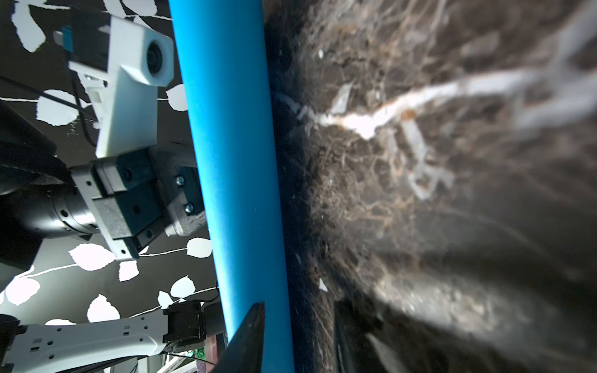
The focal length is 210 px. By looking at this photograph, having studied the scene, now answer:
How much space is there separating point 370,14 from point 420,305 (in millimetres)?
83

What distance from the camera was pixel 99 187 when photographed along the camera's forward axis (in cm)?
11.7

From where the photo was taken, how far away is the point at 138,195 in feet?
0.428

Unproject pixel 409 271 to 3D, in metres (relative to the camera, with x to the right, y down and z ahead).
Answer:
(0.034, 0.023, 0.063)

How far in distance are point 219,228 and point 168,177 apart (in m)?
0.067

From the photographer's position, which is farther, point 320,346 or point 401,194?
point 320,346

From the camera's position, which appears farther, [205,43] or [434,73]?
[205,43]

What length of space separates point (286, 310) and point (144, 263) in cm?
74.1

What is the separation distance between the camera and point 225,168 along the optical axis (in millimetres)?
94

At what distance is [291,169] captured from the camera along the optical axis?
12.9 centimetres

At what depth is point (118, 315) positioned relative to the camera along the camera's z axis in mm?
657

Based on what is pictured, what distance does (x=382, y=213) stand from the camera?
70 millimetres

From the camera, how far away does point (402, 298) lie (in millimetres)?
67

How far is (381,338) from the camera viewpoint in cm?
7.6

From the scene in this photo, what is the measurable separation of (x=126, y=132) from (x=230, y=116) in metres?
0.102

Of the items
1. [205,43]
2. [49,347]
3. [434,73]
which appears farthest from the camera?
[49,347]

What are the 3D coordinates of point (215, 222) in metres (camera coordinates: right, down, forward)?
(-0.038, 0.014, 0.100)

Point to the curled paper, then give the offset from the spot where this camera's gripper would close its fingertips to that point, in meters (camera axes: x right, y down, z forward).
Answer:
(233, 162), offset (-0.028, -0.063, -0.001)
